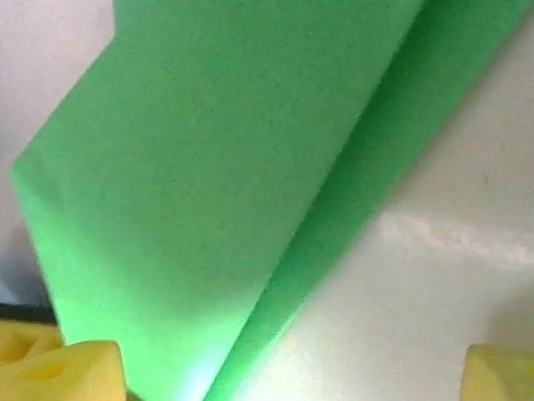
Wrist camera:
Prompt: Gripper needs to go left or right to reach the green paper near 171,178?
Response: left

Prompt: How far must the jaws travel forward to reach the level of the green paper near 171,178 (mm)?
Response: approximately 29mm

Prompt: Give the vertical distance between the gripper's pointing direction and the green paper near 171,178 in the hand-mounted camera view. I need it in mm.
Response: up: 18mm

